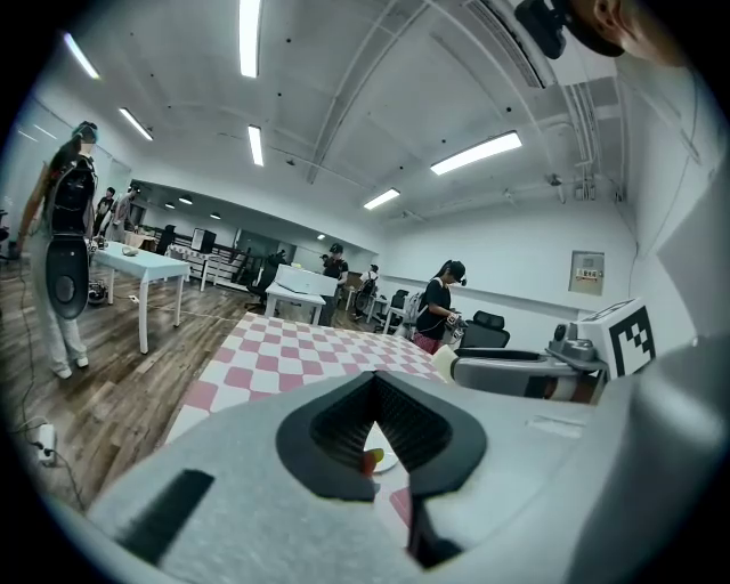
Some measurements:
With the spot at pixel [516, 240] as zero, what's the depth of the spot at pixel [388, 181]?
[A] 2.25 m
[B] 1.19 m
[C] 4.23 m
Answer: B
How far away does the spot at pixel [461, 217] sit from the point where this was shot?
[A] 2.01 m
[B] 3.15 m
Answer: B
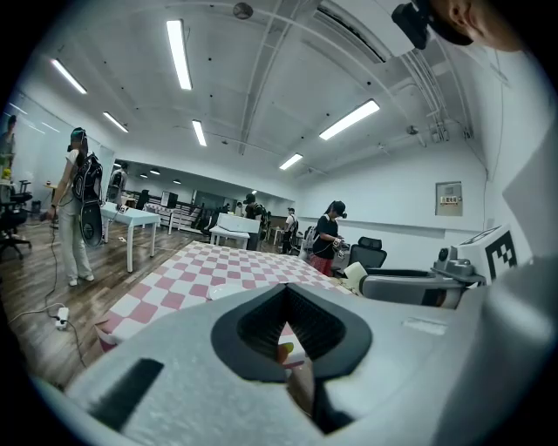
With the spot at pixel [395, 201] as zero, what's the depth of the spot at pixel [265, 197]?
[A] 2.05 m
[B] 8.20 m
[C] 4.10 m
Answer: C
How far away does the spot at pixel [320, 211] sit from the point where this was shot?
[A] 6.07 m
[B] 4.11 m
[C] 2.78 m
[D] 1.88 m
Answer: B
